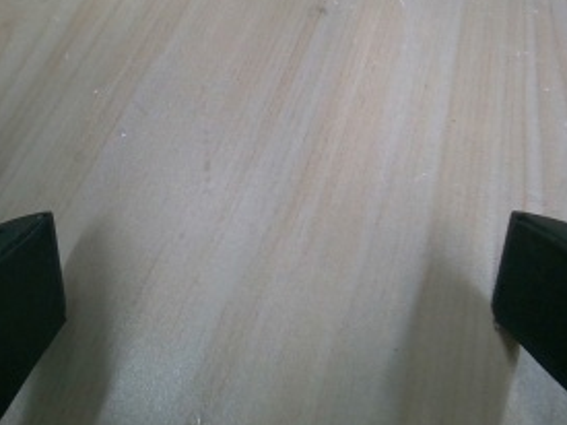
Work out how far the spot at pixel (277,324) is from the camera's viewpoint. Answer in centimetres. 9.6 centimetres.
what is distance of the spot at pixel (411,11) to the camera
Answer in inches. 5.6 inches.
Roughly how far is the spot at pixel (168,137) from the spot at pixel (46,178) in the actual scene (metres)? 0.032 metres.
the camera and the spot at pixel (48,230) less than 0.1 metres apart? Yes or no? Yes.
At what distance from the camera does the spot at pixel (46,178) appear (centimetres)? 10.4 centimetres.
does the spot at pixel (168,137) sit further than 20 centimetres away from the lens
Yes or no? No.
